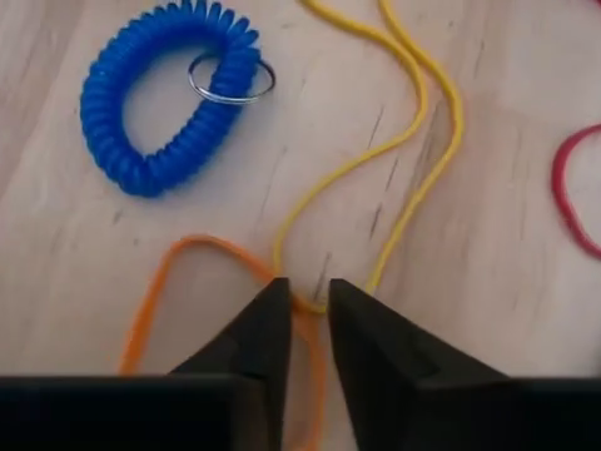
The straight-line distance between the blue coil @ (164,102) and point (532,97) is 0.113 meters.
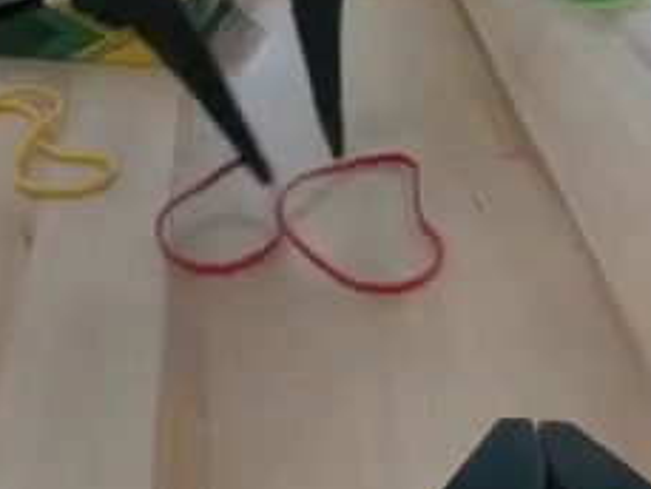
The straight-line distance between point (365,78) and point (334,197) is 0.095 meters.
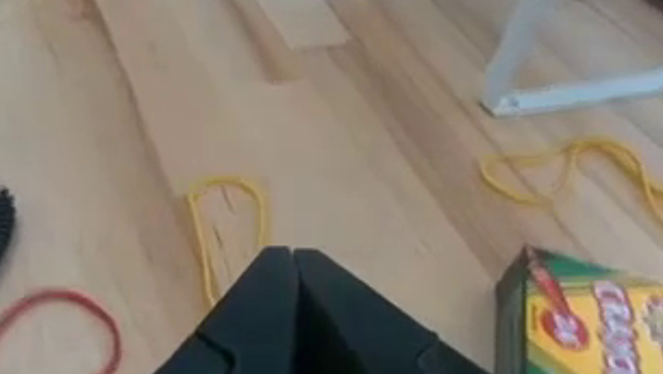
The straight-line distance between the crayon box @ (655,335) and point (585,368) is 0.034 meters.
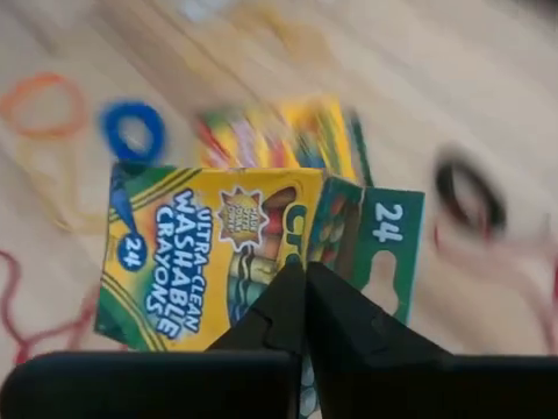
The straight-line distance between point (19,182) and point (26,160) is 0.018 meters.
